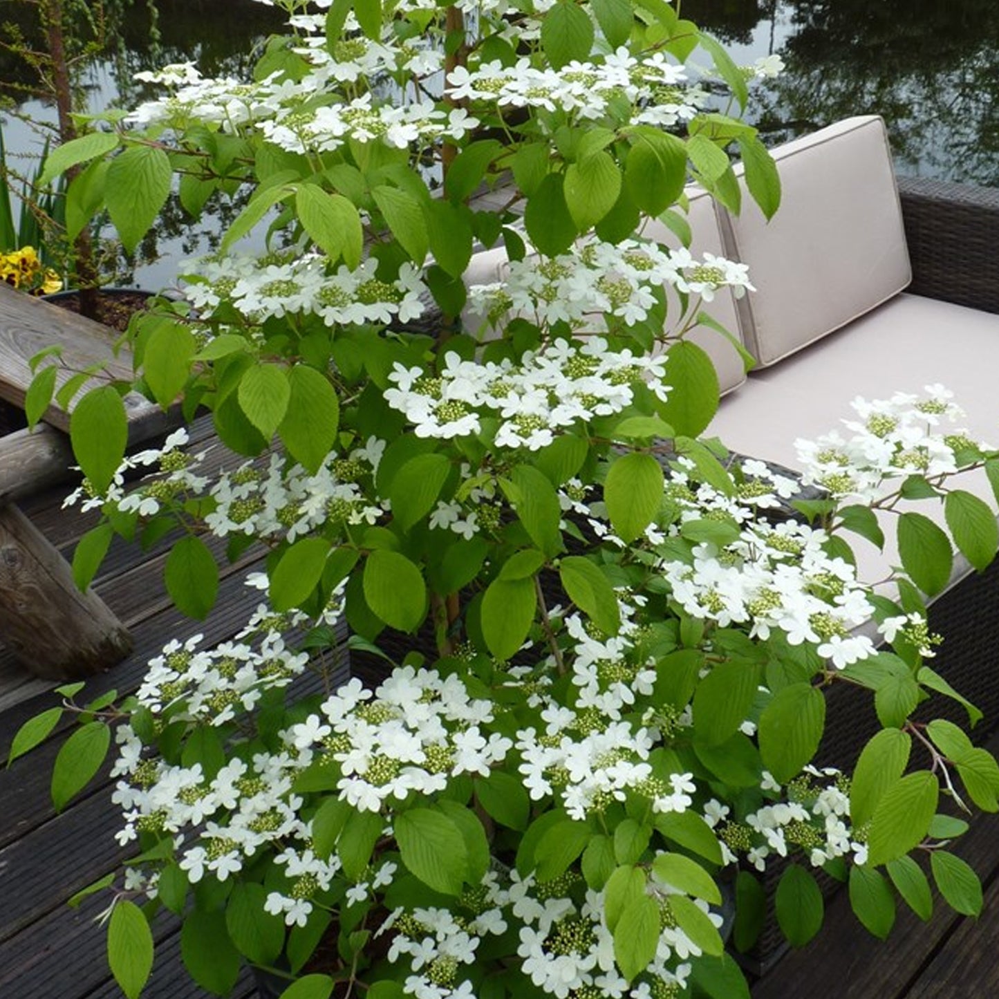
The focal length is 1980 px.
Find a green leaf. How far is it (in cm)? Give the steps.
Position in the image: (99, 435)
Endpoints: (99, 493), (100, 388)
Apparent size = √((100 − 99)² + (493 − 388)²) = 105 px
Real size ≈ 8.8 cm
Depth = focal length × real size / apparent size = 1980 × 8.8 / 105 = 165.9 cm
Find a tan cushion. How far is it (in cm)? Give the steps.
Position in the image: (820, 240)
Endpoints: (764, 366), (874, 116)
Apparent size = √((874 − 764)² + (366 − 116)²) = 273 px
Real size ≈ 39.8 cm
Depth = focal length × real size / apparent size = 1980 × 39.8 / 273 = 288.7 cm
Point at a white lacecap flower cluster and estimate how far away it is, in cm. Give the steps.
Position in the image: (523, 390)
Endpoints: (393, 406), (662, 375)
Apparent size = √((662 − 393)² + (406 − 375)²) = 271 px
Real size ≈ 23.1 cm
Depth = focal length × real size / apparent size = 1980 × 23.1 / 271 = 168.8 cm
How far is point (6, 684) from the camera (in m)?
2.740
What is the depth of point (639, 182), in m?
1.615
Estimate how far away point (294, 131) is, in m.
1.673
